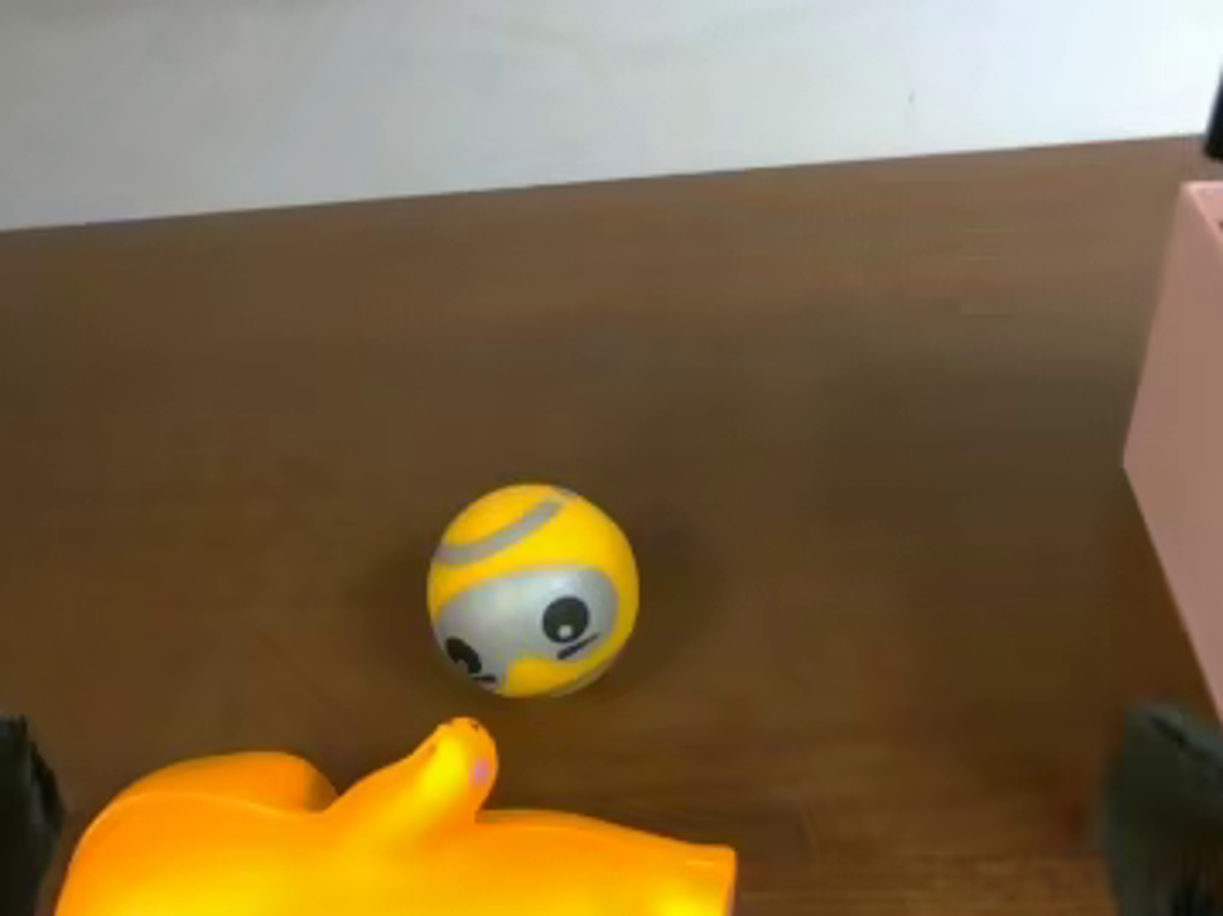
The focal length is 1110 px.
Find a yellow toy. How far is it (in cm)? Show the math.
Pixel: (247, 886)
Opposite edges: (76, 854), (732, 854)
Apparent size = 732 - 76 = 656 px
Physical size ≈ 13.2 cm
Distance = focal length · physical size / apparent size = 1110 · 13.2 / 656 = 22.3 cm
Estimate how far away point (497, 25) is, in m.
0.580
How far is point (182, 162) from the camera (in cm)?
62.5
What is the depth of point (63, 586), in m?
0.377
